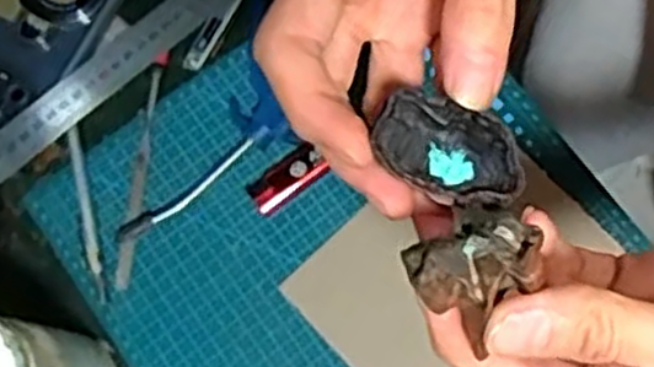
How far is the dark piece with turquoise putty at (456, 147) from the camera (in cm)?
25.8
